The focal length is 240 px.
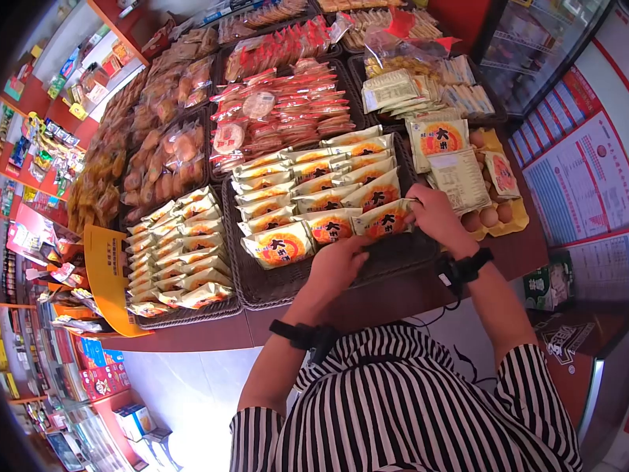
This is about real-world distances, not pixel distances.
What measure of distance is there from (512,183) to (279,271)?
57.5 centimetres

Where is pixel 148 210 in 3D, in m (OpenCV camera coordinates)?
(-0.494, -0.077, 0.591)

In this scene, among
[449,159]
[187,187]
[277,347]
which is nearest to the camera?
[277,347]

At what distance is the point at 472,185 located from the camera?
38.3 centimetres

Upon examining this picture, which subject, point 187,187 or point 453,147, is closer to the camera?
point 453,147

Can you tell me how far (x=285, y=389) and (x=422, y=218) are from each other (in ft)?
1.074

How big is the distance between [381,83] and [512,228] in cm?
46.0

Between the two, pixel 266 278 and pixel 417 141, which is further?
pixel 266 278

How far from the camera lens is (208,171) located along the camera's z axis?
539mm

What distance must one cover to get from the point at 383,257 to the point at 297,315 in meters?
0.219

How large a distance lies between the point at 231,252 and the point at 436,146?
1.493 feet

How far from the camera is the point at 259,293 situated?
0.459m

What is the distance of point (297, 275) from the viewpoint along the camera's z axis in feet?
1.620

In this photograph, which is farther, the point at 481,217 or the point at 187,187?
the point at 187,187

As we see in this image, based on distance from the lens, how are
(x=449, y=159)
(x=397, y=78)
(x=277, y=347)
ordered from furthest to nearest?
(x=397, y=78) > (x=449, y=159) > (x=277, y=347)

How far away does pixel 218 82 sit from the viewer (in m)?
0.604

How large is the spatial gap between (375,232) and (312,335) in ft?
0.702

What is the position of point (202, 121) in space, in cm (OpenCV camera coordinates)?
(-32.5, -32.4, 58.1)

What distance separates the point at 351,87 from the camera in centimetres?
51.0

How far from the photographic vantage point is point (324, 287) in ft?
1.105

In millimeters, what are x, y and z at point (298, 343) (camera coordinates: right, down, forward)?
(-24, 148, 311)

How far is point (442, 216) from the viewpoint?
0.333 metres

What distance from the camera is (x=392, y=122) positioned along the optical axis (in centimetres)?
47.7
